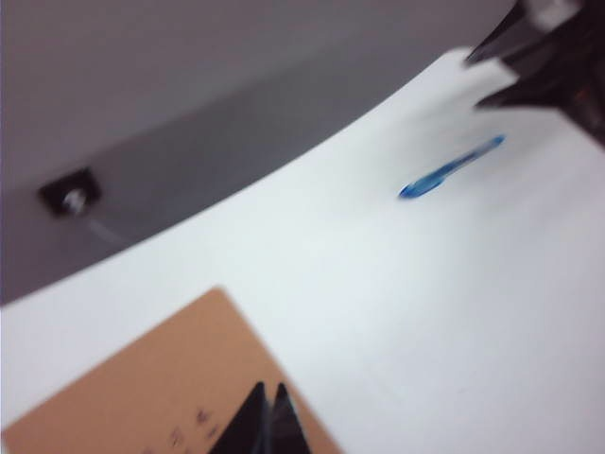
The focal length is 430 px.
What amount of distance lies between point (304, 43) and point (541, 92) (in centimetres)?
56.2

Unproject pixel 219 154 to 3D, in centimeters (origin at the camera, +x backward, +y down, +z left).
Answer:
(-91.3, -15.6, 19.3)

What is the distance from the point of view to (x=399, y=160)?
456 mm

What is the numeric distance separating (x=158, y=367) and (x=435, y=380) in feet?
0.719

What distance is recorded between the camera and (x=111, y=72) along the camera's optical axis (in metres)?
0.628

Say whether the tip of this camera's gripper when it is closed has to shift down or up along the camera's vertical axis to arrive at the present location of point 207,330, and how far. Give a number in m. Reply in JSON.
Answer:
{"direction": "down", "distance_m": 0.045}

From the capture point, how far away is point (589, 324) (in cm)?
38.5

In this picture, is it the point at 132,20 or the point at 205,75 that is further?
the point at 205,75

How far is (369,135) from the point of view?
46.7cm

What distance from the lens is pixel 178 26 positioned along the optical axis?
63.7 centimetres

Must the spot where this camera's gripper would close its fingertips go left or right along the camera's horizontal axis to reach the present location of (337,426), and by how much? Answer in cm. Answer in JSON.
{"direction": "right", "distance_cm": 2.9}

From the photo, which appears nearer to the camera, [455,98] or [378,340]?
[378,340]

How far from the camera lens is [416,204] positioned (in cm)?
43.1

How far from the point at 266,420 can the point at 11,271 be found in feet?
2.954

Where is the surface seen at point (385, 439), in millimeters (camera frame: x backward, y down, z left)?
(-323, 158, -56)

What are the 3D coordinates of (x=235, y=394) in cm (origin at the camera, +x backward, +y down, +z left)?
(-32.7, 12.7, 5.7)

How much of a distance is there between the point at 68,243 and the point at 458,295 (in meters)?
0.756

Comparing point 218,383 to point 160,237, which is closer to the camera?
point 218,383

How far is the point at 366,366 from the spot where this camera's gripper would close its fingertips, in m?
0.270

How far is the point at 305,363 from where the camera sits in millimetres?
345

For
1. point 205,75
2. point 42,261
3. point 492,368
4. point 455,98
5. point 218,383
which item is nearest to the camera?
point 218,383

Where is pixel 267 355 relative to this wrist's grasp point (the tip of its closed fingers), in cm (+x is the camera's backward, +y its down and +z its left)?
(-25.0, 6.4, 2.5)

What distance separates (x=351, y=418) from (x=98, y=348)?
0.202 meters

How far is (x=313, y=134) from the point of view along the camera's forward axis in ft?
3.509

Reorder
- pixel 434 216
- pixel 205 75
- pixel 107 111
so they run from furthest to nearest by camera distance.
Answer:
pixel 205 75 > pixel 107 111 > pixel 434 216

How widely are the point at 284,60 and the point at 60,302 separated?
0.632 m

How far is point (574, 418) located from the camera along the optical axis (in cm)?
34.4
